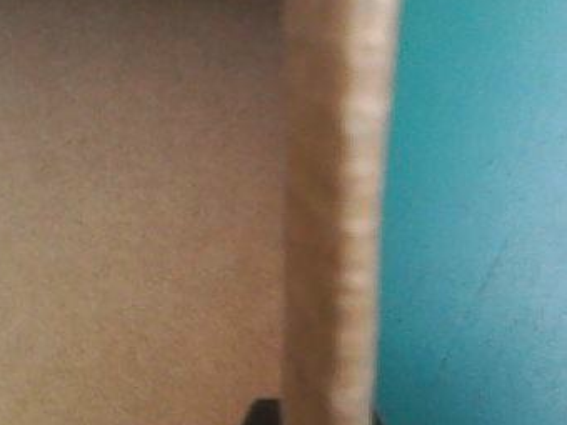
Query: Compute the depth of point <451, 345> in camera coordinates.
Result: Somewhere near 35.1 centimetres.
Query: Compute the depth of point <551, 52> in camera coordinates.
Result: Somewhere near 37.7 centimetres.
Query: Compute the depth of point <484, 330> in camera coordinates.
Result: Somewhere near 34.9 centimetres.
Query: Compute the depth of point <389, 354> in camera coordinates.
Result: Somewhere near 35.9 centimetres.
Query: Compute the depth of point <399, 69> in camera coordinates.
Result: Somewhere near 40.0 centimetres.
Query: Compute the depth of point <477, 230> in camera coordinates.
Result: Somewhere near 36.3 centimetres.
